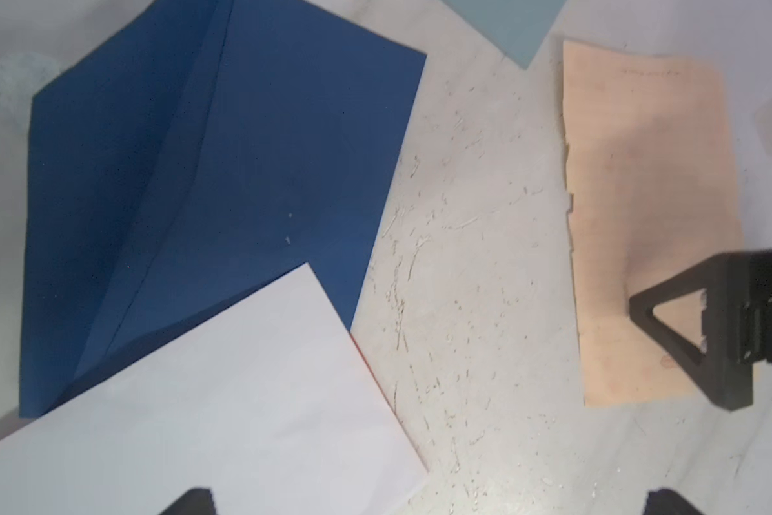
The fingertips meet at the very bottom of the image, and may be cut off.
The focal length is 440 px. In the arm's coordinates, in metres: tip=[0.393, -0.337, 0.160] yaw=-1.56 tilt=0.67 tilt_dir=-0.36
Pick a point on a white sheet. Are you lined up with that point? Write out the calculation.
White sheet: at (249, 411)
Going straight down, the gripper lands at: (362, 413)
Offset right in the image ≈ -0.055 m
Offset up in the image ≈ 0.004 m
Image right, in the arm's axes = (cos(yaw), sin(yaw)) = (cos(-1.56), sin(-1.56)) = (0.011, -1.000)
Image up, in the arm's axes = (-sin(yaw), cos(yaw)) = (1.000, 0.011)
Move = offset right * image right + offset up * image up = -0.055 * (0.011, -1.000) + 0.004 * (1.000, 0.011) = (0.003, 0.055) m
Target = tip + move = (0.393, -0.337) + (0.003, 0.055) = (0.396, -0.282) m
Length of the move = sqrt(0.003^2 + 0.055^2) = 0.055 m
Lined up (within 0.02 m)? 0.055 >= 0.02, so no
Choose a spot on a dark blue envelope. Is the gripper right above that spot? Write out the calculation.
Dark blue envelope: at (215, 139)
Going straight down, the gripper lands at: (362, 413)
Offset right in the image ≈ -0.078 m
Offset up in the image ≈ 0.129 m
Image right, in the arm's axes = (cos(yaw), sin(yaw)) = (cos(-1.56), sin(-1.56)) = (0.011, -1.000)
Image up, in the arm's axes = (-sin(yaw), cos(yaw)) = (1.000, 0.011)
Move = offset right * image right + offset up * image up = -0.078 * (0.011, -1.000) + 0.129 * (1.000, 0.011) = (0.128, 0.079) m
Target = tip + move = (0.393, -0.337) + (0.128, 0.079) = (0.521, -0.258) m
Length of the move = sqrt(0.128^2 + 0.079^2) = 0.150 m
Lined up (within 0.02 m)? 0.150 >= 0.02, so no
